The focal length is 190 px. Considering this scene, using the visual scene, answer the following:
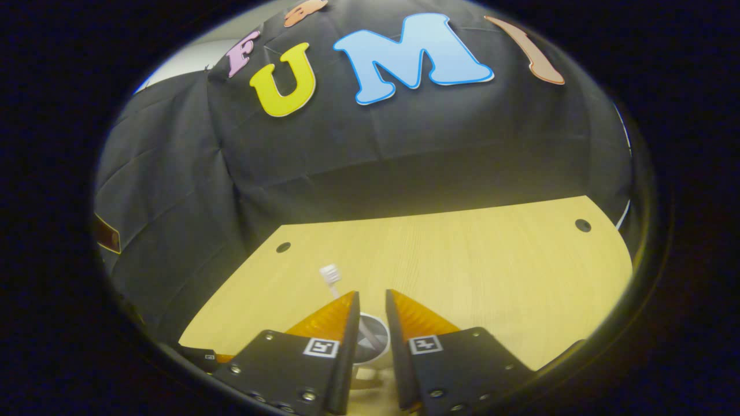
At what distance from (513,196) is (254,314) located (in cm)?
73.8

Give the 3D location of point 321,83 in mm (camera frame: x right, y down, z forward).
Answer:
(-142, -432, 405)

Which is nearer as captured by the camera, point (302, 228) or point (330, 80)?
point (330, 80)

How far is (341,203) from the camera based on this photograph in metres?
0.626

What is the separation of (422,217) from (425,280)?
24.3cm

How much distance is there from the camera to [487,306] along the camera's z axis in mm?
215

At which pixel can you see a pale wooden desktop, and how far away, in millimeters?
[474,254], 328 millimeters

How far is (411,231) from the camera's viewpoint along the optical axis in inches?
18.54

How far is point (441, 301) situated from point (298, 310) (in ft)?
0.889

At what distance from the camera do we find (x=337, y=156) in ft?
1.746

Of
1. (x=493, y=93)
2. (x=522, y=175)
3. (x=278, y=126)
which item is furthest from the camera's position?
(x=278, y=126)

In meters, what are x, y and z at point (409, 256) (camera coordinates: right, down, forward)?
(0.086, 0.108, 0.390)

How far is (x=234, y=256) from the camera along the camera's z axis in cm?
74.2

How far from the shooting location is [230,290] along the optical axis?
39.3cm

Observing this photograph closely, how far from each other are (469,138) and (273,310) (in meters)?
0.636

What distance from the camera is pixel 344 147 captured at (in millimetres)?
506

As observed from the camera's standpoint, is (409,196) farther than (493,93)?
Yes

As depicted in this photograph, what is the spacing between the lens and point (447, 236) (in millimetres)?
408
